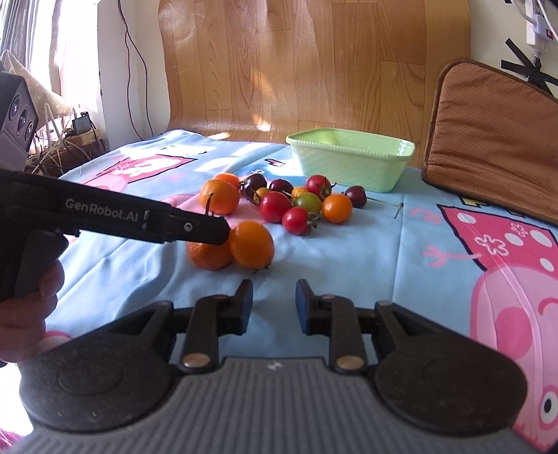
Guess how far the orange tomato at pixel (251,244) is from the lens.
The depth is 17.3 cm.

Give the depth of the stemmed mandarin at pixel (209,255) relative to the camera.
I'd say 18.2 cm.

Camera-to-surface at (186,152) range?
The depth is 50.8 cm.

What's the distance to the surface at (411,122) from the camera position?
The surface at (411,122) sits about 43.4 cm away.

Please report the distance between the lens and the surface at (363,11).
Depth: 34.1 cm.

